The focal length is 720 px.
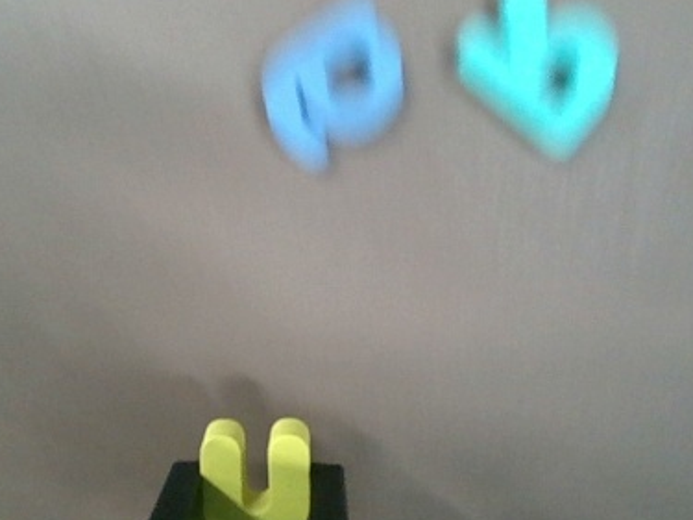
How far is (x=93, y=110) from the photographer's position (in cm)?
17.0

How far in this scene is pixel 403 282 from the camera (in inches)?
7.11

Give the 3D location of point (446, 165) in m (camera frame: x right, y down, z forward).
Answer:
(0.024, -0.023, 0.177)

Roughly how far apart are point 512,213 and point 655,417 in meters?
0.066

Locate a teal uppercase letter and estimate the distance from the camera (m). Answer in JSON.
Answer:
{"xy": [540, 71], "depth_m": 0.168}

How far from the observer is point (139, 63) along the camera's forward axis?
0.554 ft

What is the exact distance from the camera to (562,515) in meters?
0.193

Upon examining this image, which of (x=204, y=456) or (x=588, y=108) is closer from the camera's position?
(x=204, y=456)

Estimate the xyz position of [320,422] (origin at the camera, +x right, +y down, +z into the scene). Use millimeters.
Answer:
(-7, 42, 185)

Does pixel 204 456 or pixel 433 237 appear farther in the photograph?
pixel 433 237

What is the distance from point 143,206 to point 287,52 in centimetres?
5.1

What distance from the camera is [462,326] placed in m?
0.183

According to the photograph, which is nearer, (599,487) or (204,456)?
(204,456)

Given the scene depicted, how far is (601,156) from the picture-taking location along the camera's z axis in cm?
17.9

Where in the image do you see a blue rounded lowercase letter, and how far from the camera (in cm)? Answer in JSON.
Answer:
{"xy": [335, 102], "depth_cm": 16.8}

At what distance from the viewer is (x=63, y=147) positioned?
171 mm

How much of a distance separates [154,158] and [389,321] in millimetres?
71

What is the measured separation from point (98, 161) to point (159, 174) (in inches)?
0.60

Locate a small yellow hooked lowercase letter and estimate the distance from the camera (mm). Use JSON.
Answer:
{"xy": [252, 496], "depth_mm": 155}

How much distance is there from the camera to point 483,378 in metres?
0.186
